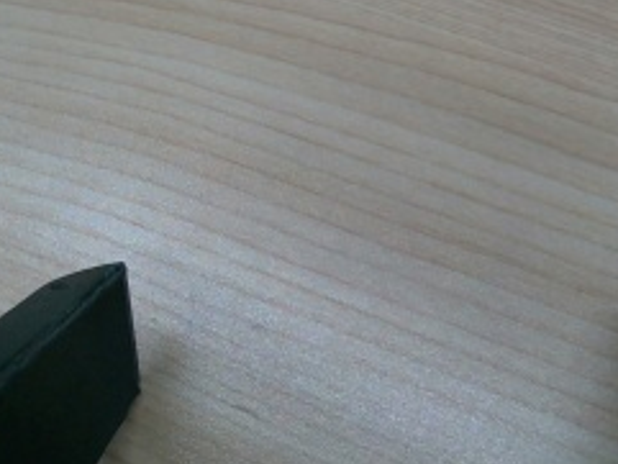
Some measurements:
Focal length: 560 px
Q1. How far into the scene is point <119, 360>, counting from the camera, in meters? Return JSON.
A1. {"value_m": 0.080}

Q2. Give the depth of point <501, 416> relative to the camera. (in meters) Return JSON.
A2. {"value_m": 0.093}

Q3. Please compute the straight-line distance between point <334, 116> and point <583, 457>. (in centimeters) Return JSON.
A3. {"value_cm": 8.3}

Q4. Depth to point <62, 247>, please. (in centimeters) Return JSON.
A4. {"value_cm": 11.4}

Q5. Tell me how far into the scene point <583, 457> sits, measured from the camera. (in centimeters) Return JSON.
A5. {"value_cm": 8.9}

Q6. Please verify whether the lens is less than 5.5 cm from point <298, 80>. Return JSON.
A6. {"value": false}

